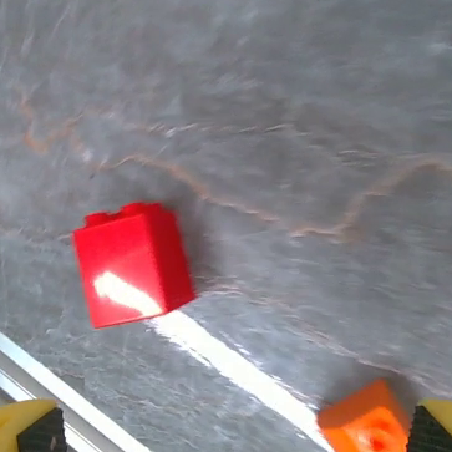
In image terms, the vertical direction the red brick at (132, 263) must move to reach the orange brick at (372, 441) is down.
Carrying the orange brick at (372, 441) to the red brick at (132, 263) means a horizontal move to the left in the frame.
